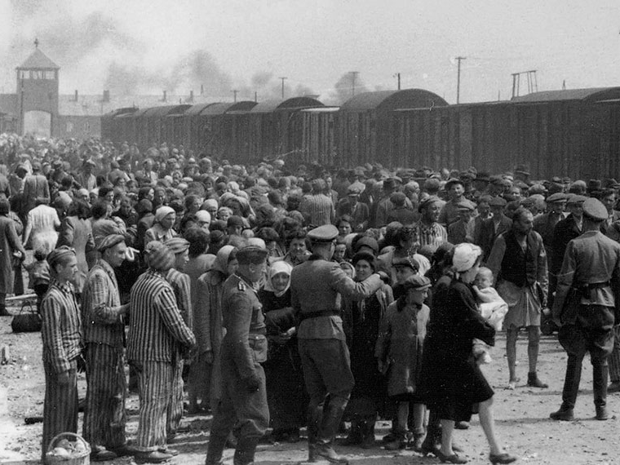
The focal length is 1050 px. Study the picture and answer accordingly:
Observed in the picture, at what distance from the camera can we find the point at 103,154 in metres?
36.9

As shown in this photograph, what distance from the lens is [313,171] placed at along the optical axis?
29172 mm

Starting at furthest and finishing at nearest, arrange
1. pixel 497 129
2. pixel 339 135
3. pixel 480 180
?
pixel 339 135
pixel 497 129
pixel 480 180

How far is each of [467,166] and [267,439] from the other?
21389 millimetres

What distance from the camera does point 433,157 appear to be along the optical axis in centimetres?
3035

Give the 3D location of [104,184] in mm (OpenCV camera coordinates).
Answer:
(-3182, -737, 16254)

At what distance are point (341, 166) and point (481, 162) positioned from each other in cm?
607

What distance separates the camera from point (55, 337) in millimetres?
7590

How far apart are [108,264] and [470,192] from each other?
8922mm

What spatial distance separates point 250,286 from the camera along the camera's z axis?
7319 mm

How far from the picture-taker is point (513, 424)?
29.1 feet

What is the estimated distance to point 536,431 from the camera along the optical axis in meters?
8.63

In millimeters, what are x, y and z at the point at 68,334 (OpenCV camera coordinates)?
(-1762, 746, 7667)

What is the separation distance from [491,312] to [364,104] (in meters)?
26.5

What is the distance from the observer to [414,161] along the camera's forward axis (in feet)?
102

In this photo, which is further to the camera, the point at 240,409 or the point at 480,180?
the point at 480,180

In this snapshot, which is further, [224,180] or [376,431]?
[224,180]

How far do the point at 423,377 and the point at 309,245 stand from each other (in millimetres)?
2584

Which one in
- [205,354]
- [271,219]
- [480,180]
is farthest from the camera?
[480,180]

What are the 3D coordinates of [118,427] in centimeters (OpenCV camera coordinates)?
(-146, 150, 806)

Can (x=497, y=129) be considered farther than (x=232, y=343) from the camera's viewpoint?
Yes

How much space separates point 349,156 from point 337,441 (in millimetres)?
25535

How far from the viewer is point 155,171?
2606 centimetres
